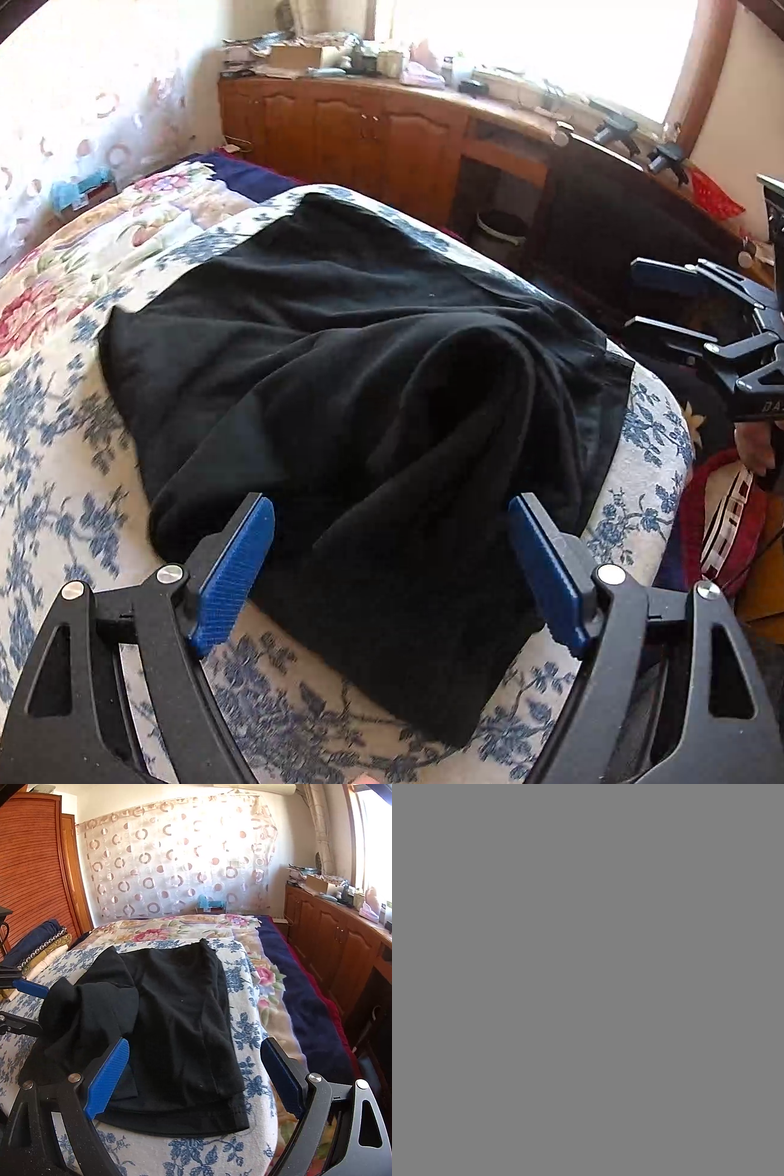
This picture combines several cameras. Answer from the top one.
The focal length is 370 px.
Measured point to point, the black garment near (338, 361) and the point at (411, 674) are 15.0cm apart.
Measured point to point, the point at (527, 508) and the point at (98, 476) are 22.8cm apart.
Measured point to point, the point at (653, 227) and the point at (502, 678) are 68.8cm apart.
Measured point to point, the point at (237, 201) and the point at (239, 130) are 109.4cm apart.
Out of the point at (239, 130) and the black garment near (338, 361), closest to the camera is the black garment near (338, 361).
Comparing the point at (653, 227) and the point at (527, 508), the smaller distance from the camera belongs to the point at (527, 508).
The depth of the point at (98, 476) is 17.1cm.
